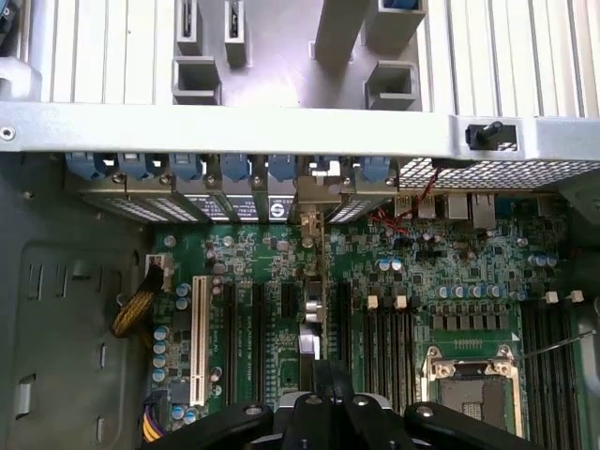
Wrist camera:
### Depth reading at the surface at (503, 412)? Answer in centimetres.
27.1 cm

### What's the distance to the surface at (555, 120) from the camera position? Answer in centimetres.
13.5 cm

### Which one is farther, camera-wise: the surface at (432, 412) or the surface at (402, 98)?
the surface at (402, 98)

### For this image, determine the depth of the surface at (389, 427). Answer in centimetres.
9.1 cm

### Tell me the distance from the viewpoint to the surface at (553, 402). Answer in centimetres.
27.5 cm

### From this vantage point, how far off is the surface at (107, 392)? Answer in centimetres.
20.7 cm

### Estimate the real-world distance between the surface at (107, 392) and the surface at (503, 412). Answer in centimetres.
27.2 cm

